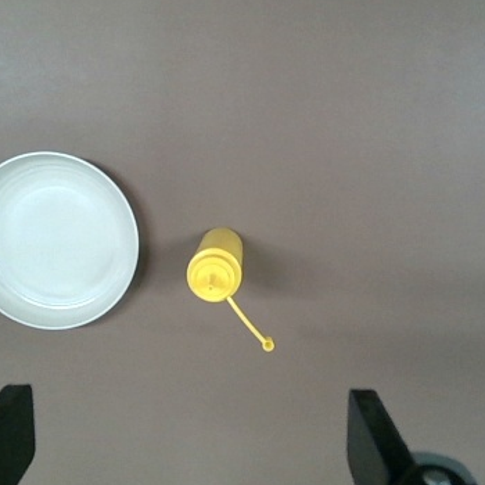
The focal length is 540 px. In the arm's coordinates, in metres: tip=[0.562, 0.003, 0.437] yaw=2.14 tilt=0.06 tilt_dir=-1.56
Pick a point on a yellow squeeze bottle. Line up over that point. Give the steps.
Yellow squeeze bottle: pixel (216, 265)
Where the gripper would land: (236, 226)
Gap right in the image: about -0.012 m
Gap up in the image: about -0.014 m
Image right, in the arm's axes = (cos(yaw), sin(yaw)) = (cos(2.14), sin(2.14)) = (-0.539, 0.842)
Image up, in the arm's axes = (-sin(yaw), cos(yaw)) = (-0.842, -0.539)
Move = gap right * image right + gap up * image up = -0.012 * (-0.539, 0.842) + (-0.014) * (-0.842, -0.539) = (0.018, -0.003) m
Goal = tip + move = (0.562, 0.003) + (0.018, -0.003) = (0.580, 0.000) m
Distance to move = sqrt(0.018^2 + (-0.003)^2) = 0.018 m
Already lined up (within 0.02 m)? 0.018 < 0.02, so yes
